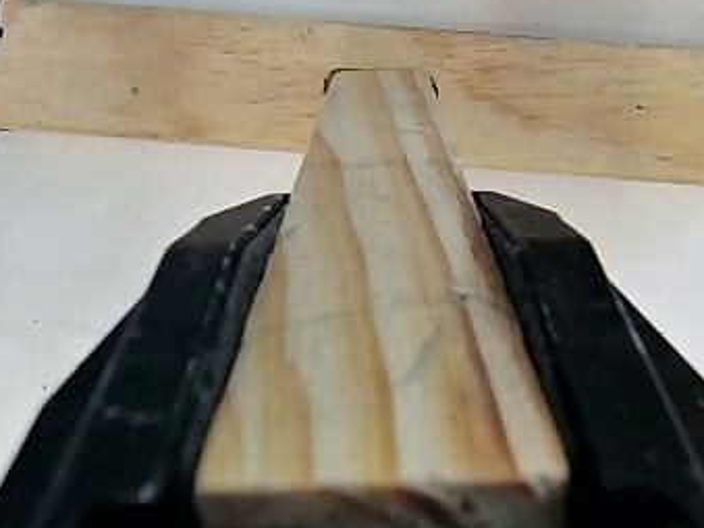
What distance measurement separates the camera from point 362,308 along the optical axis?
6.8cm

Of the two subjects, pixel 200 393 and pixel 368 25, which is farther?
pixel 368 25

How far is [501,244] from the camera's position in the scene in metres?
0.076

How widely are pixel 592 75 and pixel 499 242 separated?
9.6 cm

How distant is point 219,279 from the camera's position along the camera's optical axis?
2.74 inches

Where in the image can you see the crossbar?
(378, 504)

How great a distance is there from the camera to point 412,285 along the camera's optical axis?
2.78 inches

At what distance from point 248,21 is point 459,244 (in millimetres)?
104

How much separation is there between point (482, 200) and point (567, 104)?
0.260ft

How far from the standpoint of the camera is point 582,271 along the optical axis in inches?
2.70

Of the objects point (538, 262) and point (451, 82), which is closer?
point (538, 262)

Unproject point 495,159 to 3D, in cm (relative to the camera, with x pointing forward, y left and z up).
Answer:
(15.7, -3.6, 2.7)

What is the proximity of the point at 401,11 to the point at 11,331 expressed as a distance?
0.145m

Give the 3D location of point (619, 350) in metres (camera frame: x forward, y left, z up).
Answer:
(0.062, -0.026, -0.008)

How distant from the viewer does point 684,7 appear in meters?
0.158

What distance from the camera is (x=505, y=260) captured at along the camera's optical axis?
7.3 cm

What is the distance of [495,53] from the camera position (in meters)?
0.150
